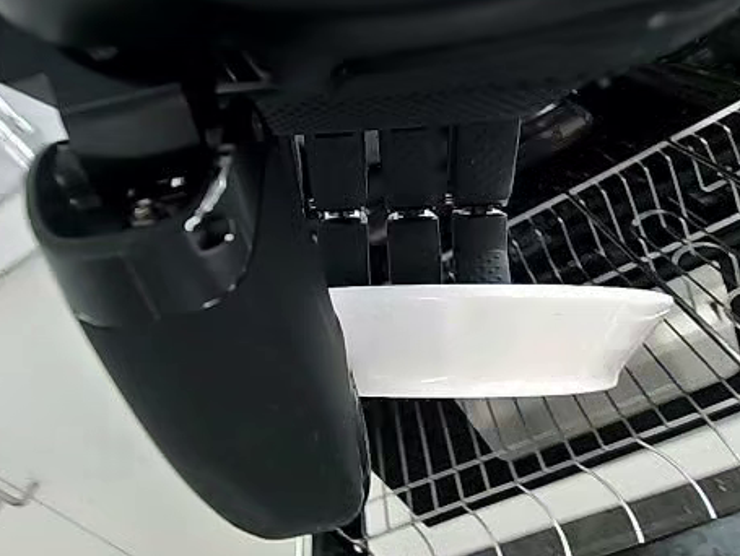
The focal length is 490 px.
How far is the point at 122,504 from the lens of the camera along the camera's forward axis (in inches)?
22.49

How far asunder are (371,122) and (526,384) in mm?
94

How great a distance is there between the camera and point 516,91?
72 millimetres

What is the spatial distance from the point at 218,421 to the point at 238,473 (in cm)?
1.4

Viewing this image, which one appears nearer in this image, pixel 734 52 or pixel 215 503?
pixel 215 503

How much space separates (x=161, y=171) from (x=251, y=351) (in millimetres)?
27

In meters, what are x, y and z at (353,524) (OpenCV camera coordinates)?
(-0.013, 0.187, 0.378)

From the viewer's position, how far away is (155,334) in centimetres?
6.1

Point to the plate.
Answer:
(490, 340)

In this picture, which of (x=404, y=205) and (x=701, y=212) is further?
(x=701, y=212)

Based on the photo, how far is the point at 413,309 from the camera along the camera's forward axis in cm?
11.4

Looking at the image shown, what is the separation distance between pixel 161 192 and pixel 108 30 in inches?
0.76

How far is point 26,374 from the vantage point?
1.501 ft

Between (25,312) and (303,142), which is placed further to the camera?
(25,312)

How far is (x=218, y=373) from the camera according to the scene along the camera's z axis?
67 mm

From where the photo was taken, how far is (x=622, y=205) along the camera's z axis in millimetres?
402

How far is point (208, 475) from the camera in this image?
3.18 inches

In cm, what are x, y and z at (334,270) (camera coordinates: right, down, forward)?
(-1.1, -0.2, 15.2)
